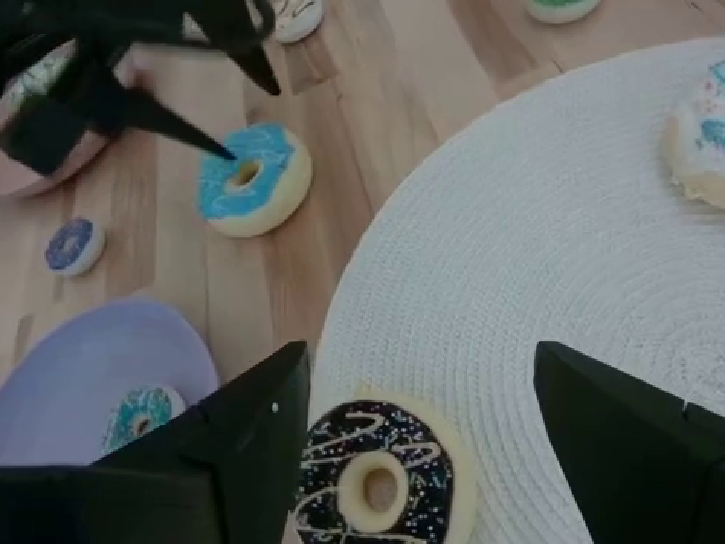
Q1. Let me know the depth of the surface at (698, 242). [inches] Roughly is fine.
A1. Looks like 9 in.

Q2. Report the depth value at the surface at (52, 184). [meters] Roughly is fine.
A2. Maybe 0.45 m.

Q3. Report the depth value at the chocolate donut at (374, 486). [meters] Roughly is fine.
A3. Somewhere near 0.21 m.

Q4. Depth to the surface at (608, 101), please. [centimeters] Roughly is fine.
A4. Somewhere near 27 cm.

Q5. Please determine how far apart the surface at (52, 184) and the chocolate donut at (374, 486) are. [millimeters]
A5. I get 407 mm.

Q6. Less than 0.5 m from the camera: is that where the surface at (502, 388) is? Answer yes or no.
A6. yes

